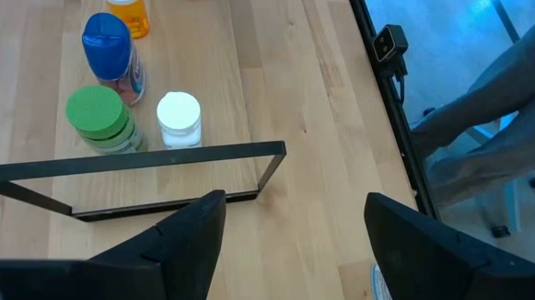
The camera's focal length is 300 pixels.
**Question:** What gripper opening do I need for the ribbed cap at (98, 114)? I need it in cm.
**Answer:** 4.4 cm

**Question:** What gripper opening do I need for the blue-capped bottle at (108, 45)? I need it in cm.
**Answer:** 4.7 cm

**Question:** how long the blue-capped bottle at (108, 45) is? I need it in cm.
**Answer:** 9.9 cm

